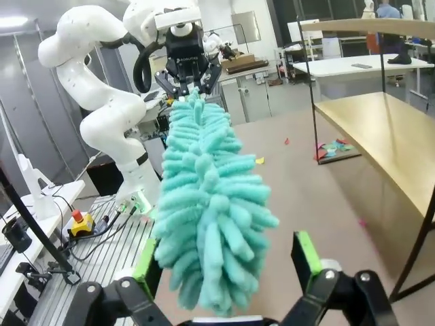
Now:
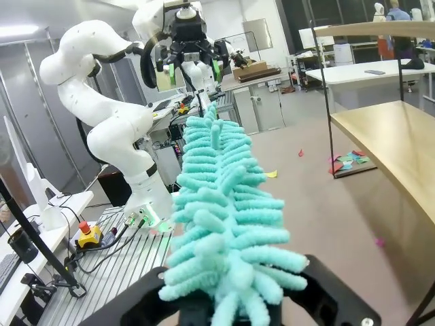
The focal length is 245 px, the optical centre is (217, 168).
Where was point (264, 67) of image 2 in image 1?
[251, 59]
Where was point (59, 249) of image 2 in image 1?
[52, 239]
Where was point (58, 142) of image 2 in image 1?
[46, 134]
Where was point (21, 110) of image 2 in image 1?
[9, 103]
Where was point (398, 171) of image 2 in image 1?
[376, 153]
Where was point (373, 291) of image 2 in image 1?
[357, 267]
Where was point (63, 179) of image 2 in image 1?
[52, 171]
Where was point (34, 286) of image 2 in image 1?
[29, 274]
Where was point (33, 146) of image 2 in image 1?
[22, 138]
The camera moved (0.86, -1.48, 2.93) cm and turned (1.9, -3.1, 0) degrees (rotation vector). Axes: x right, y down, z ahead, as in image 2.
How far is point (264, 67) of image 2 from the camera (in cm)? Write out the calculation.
In image 1: (251, 59)
Lens distortion: too large to triangulate
Depth ~ 217.5 cm
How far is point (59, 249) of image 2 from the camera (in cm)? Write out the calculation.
In image 1: (52, 239)
Lens distortion: too large to triangulate
Depth ~ 76.3 cm
